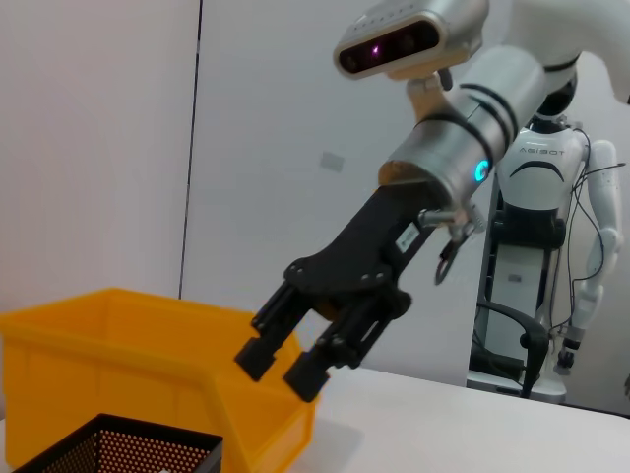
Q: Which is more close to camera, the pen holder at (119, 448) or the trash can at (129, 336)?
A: the pen holder
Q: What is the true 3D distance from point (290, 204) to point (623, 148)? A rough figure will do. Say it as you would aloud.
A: two hundred fifteen centimetres
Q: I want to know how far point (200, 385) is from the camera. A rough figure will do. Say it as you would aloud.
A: thirty-eight centimetres
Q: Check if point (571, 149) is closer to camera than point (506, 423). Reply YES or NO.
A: NO
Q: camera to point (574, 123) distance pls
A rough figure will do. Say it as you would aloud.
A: two hundred forty-two centimetres
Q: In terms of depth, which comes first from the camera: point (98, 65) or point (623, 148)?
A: point (98, 65)
